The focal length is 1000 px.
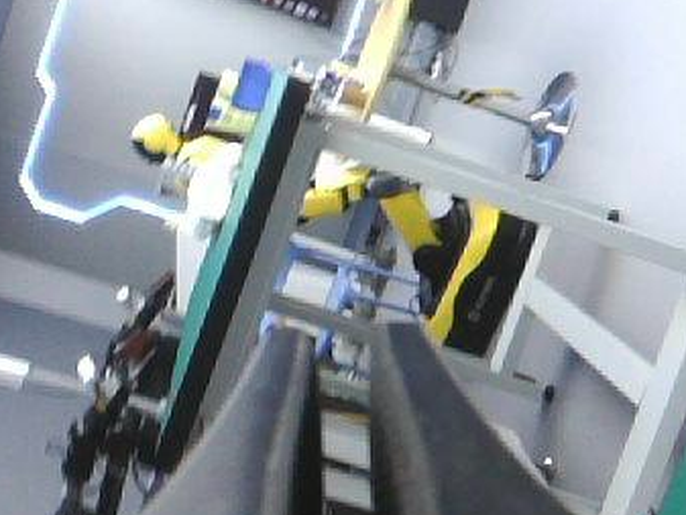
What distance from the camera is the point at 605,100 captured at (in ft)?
11.335

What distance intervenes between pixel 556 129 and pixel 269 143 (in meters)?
2.281

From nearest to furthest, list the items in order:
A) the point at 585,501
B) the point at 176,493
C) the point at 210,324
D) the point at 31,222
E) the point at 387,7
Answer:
the point at 176,493, the point at 210,324, the point at 585,501, the point at 387,7, the point at 31,222

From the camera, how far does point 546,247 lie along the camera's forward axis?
343.8 cm

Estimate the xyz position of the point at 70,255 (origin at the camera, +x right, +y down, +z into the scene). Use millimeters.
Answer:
(-1799, -17, 6677)

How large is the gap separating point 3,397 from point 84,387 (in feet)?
7.798

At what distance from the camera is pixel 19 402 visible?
433.7 cm

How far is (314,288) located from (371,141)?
3689 millimetres

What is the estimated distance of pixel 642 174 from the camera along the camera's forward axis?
3.000m

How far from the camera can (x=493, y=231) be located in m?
3.732

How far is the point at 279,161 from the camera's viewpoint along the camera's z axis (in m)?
1.837

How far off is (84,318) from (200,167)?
166.61 inches

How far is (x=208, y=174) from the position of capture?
2.494 m

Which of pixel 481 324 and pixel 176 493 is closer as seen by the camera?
pixel 176 493

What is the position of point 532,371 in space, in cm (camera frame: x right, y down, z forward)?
(59.9, 35.6, 327.2)

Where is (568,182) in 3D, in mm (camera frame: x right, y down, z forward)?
(806, -270, 3599)

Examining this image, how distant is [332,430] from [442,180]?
1.676 ft

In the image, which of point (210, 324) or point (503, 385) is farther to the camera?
point (503, 385)

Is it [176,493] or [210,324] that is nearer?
[176,493]

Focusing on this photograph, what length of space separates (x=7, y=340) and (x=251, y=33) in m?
2.376

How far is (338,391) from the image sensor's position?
9.950 ft

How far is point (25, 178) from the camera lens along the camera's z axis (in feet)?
21.338

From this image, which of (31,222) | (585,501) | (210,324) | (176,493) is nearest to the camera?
(176,493)
